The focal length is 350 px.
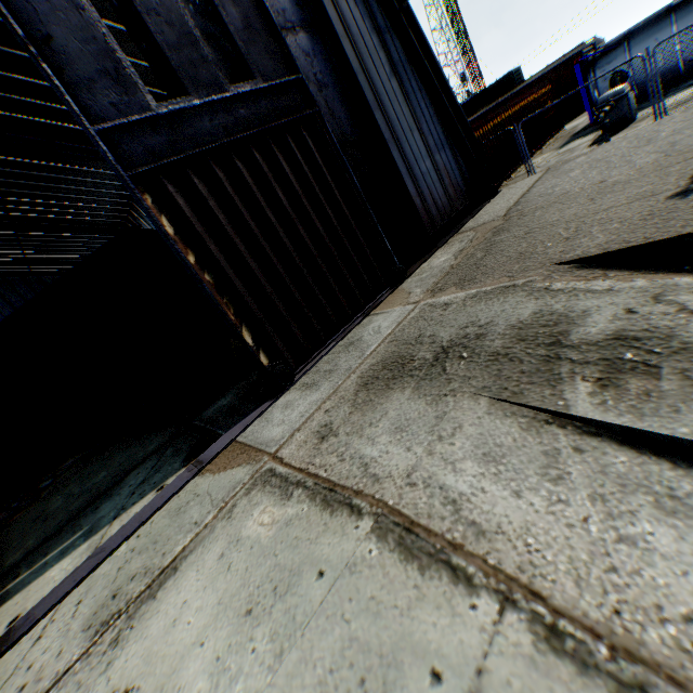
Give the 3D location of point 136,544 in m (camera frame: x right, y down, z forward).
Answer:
(-2.85, 2.69, 4.71)

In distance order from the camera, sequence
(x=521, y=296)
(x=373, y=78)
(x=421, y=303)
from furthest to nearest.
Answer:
(x=373, y=78)
(x=421, y=303)
(x=521, y=296)

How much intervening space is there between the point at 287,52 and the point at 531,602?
979 cm

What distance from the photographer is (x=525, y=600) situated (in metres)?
2.25

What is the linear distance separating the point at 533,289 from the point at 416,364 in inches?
79.6

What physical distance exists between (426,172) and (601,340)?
27.7 ft

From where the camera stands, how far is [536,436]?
10.3 feet

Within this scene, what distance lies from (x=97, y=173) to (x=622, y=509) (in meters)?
29.6

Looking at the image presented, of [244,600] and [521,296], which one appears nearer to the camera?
[244,600]

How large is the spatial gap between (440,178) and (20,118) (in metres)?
20.2

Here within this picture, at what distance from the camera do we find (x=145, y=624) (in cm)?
334

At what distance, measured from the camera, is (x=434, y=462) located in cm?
323

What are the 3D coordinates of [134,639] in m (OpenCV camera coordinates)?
(-1.98, 2.74, 3.24)

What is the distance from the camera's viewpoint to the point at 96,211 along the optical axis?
90.7 ft

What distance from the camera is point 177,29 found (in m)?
6.02

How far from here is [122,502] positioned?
6.20m

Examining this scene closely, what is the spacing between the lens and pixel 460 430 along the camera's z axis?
3.44m

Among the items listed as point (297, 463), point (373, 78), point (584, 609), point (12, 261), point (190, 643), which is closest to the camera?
point (584, 609)

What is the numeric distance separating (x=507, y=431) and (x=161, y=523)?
4690mm

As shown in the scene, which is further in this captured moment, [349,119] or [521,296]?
[349,119]

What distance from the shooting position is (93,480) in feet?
27.4

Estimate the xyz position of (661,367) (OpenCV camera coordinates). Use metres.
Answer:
(2.90, 0.19, 3.20)
